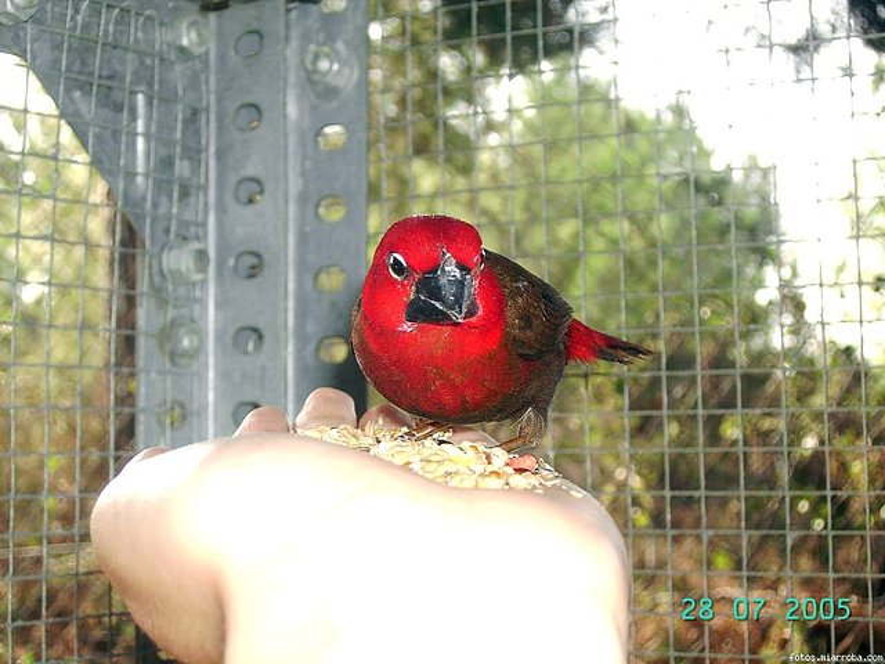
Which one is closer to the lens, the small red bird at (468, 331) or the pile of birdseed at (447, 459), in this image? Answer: pile of birdseed
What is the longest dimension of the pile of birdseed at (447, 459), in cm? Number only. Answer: 4.8
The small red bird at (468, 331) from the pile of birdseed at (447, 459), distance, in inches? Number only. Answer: 3.0
